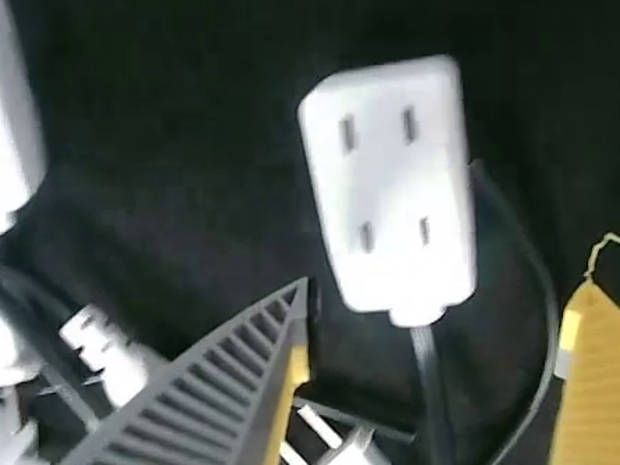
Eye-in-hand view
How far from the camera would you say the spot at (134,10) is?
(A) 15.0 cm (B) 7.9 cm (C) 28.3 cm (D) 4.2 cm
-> A
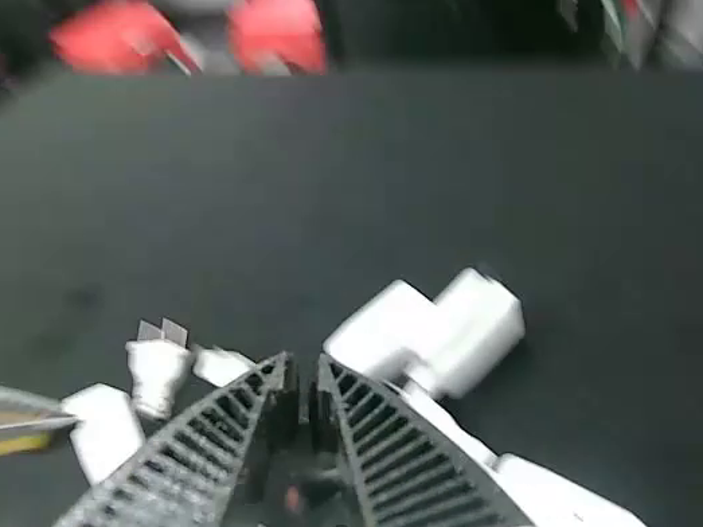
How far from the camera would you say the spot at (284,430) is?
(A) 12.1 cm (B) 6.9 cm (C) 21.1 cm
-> A
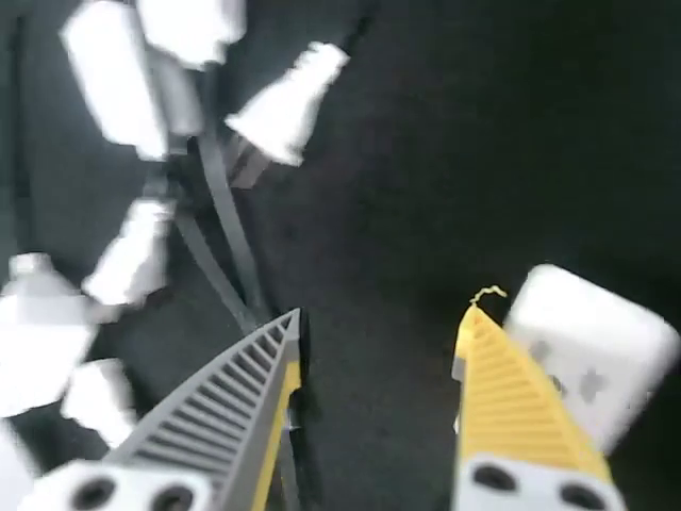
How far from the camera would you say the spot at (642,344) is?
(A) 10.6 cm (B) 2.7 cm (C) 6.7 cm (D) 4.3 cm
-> A
